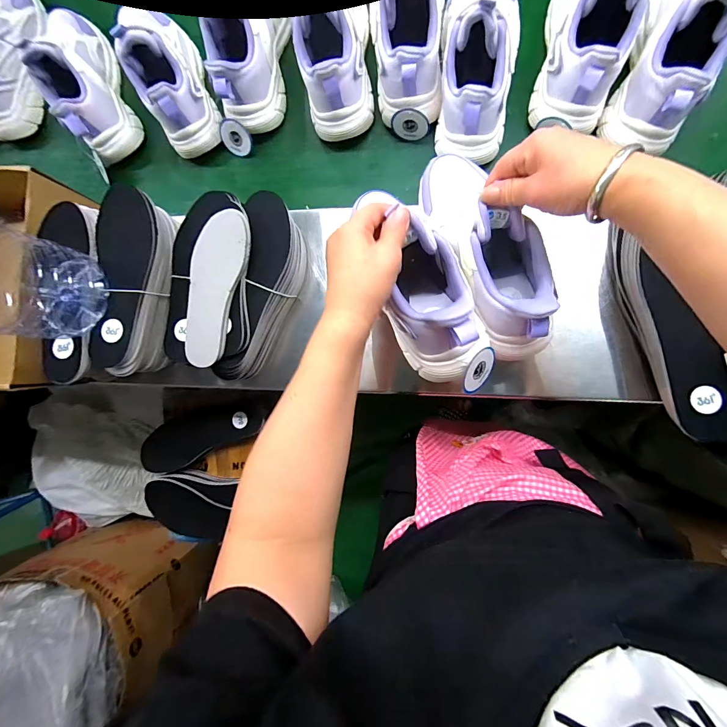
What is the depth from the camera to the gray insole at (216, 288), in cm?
41.8
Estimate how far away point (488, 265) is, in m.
0.33
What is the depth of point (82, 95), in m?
0.45
